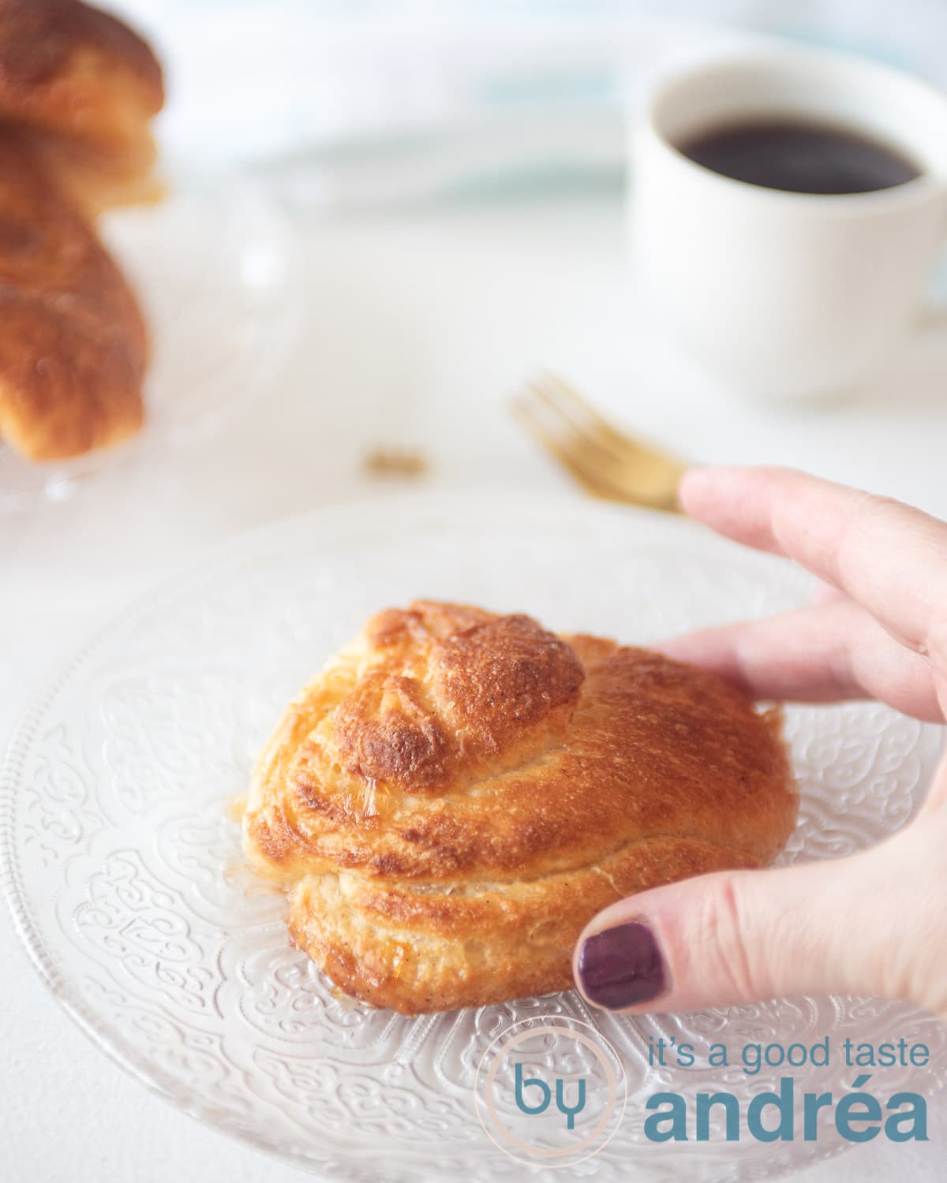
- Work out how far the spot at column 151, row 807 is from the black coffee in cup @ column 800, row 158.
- 23.1 cm.
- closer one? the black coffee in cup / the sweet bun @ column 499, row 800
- The sweet bun.
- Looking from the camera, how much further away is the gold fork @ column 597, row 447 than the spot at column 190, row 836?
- 12.8 cm.
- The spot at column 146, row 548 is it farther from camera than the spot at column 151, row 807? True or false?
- True.
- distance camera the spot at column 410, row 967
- 29.3 cm.
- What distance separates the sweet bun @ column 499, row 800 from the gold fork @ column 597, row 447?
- 16.5 cm.
